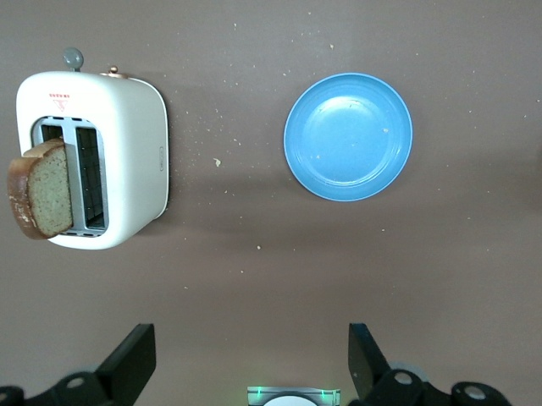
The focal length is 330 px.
Q: Distance of the toaster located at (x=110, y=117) from the gripper fingertips in millimetres? No need to be exact. Number only.
A: 328
Q: Distance of the blue plate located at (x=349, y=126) from the gripper fingertips in millimetres? No need to be exact. Number only.
A: 423
Q: Distance of the bread slice from the gripper fingertips in millimetres? No need to be exact. Number only.
A: 321
